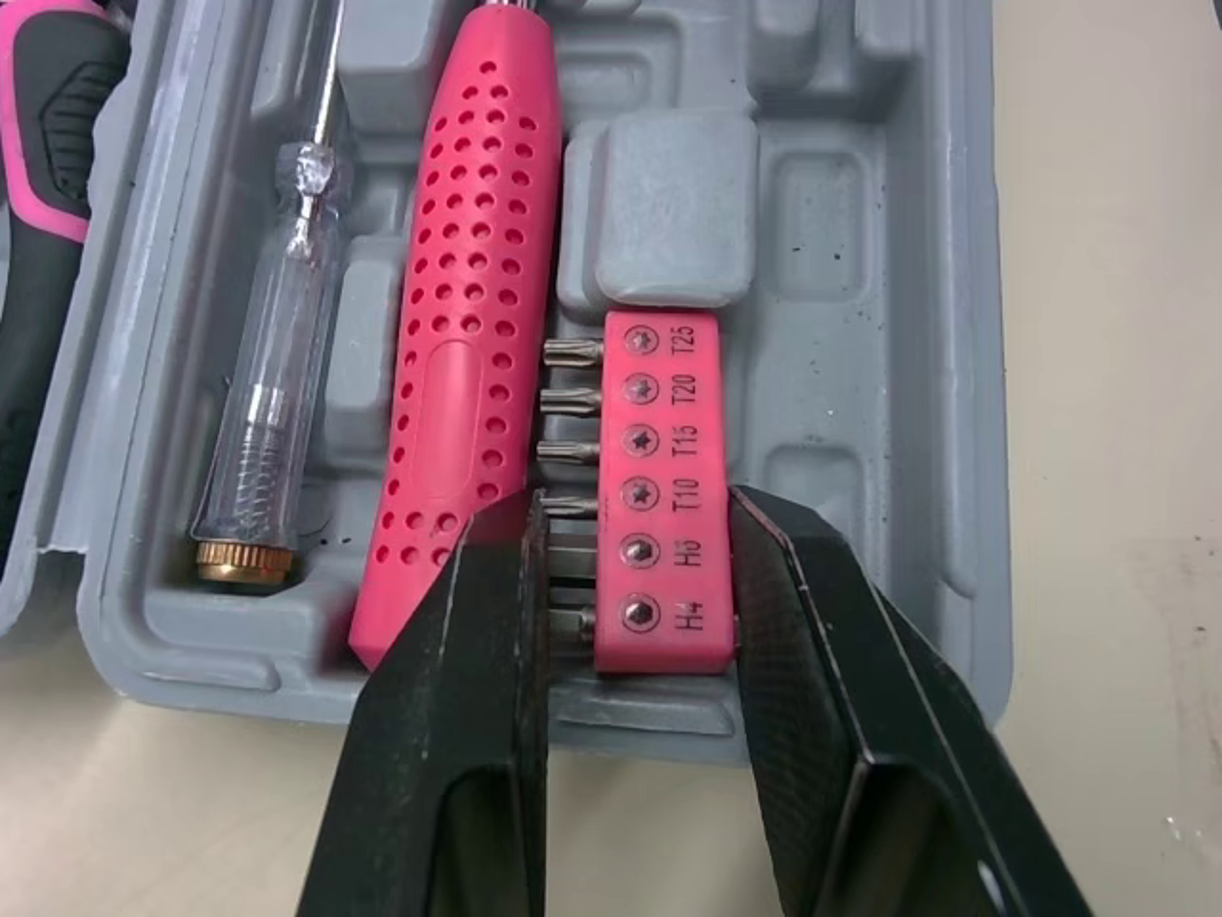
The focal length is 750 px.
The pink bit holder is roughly 0.016 m across.
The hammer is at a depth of 0.105 m.
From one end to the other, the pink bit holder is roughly 0.047 m.
